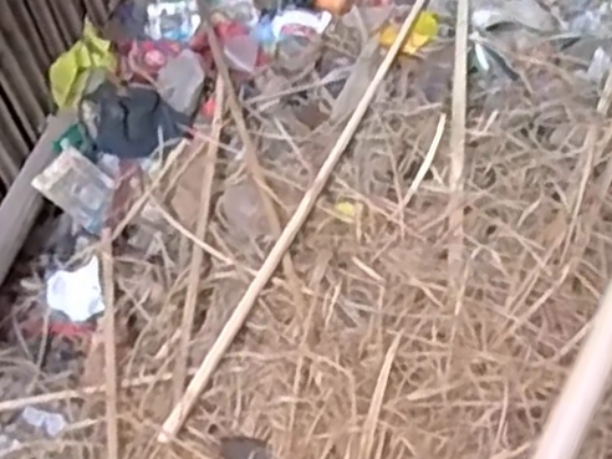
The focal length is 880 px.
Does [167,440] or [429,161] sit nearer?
[167,440]

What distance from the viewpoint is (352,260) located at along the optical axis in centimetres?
103.2

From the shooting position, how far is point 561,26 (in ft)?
4.19

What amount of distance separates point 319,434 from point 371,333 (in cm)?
11.4

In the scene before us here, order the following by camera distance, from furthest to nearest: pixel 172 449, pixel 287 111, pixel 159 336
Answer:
pixel 287 111
pixel 159 336
pixel 172 449

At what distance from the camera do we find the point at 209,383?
3.104 feet

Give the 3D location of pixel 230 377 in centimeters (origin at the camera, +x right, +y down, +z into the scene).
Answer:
(-7.7, 15.5, 95.3)

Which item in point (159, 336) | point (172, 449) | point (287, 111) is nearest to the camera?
point (172, 449)

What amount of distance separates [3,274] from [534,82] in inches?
27.93

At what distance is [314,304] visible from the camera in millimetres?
959

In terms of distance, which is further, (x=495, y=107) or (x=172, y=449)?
(x=495, y=107)

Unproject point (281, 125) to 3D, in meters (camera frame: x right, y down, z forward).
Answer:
(-0.031, -0.139, 1.175)

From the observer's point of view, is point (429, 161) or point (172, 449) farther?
point (429, 161)

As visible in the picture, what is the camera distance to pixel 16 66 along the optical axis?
114.4 centimetres

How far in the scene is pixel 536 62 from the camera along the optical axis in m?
1.21

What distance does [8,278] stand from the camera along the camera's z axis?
1.12 m

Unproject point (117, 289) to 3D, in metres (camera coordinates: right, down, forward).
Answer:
(-0.221, 0.070, 1.086)

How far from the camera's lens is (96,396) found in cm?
98.6

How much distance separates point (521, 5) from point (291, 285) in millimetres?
585

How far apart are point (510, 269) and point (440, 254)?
86mm

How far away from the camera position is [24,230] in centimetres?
110.1

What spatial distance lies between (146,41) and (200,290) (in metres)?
0.43

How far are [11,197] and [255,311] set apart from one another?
35.1 cm
